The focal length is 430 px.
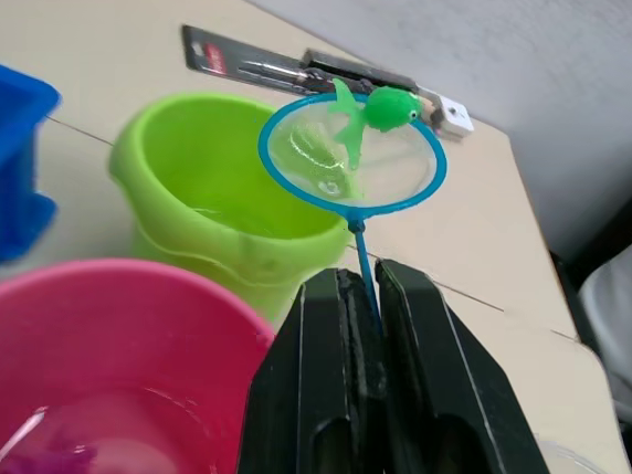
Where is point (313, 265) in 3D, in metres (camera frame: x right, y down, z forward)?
(-0.001, 0.013, 0.196)

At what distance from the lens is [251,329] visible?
16.3cm

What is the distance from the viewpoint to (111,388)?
0.192 m

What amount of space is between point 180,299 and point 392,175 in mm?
97

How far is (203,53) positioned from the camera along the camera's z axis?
459 mm

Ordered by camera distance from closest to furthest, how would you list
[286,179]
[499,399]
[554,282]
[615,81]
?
1. [499,399]
2. [286,179]
3. [554,282]
4. [615,81]

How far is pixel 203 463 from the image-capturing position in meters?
0.191

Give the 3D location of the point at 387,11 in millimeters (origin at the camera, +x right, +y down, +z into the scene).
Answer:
(100, -317, 607)

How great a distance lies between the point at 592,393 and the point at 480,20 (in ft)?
1.657

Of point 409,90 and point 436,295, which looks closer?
point 436,295

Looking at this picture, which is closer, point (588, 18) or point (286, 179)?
point (286, 179)

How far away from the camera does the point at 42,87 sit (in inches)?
8.31

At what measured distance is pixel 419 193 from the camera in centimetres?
16.6

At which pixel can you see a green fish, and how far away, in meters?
(388,105), 0.195 meters

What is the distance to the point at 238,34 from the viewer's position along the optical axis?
534mm

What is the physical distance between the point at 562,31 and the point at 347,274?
69.8 cm

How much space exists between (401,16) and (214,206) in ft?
1.592

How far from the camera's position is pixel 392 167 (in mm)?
178
